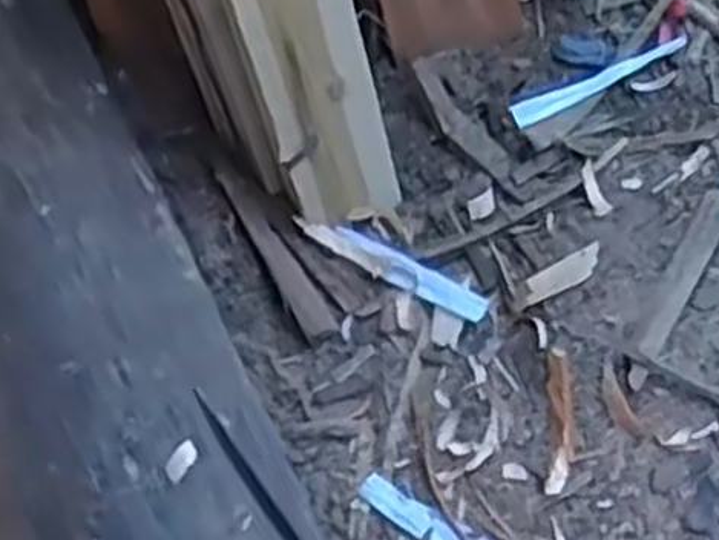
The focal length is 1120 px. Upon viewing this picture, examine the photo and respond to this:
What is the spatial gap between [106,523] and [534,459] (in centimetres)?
29.6

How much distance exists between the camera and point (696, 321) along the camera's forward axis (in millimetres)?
855

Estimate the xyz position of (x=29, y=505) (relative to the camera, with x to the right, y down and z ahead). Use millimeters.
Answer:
(-204, 149, 752)

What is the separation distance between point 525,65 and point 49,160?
40.1cm

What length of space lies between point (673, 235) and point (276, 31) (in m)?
0.353

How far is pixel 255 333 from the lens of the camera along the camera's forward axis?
0.883m

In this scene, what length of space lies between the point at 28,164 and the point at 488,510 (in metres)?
0.410

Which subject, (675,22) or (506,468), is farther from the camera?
(675,22)

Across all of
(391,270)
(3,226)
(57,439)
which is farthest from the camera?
(391,270)

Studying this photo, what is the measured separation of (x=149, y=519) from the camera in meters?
0.720

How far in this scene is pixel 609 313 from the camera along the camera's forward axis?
0.862 m

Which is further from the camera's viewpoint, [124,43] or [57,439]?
[124,43]

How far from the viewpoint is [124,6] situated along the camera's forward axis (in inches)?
36.97

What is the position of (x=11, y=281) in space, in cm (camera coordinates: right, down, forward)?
(-23.1, 0.9, 81.6)

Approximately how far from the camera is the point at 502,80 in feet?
3.231

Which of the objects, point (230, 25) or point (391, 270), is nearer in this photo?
point (230, 25)

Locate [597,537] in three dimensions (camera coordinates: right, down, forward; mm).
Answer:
(170, 193, 789)

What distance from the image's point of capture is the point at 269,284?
90.5 cm

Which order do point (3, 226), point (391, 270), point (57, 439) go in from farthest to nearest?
point (391, 270) > point (3, 226) > point (57, 439)

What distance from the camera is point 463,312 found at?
89.2 centimetres

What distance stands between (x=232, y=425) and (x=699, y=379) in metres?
0.350

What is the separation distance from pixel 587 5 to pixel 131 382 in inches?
21.32

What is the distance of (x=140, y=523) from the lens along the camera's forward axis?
0.719 metres
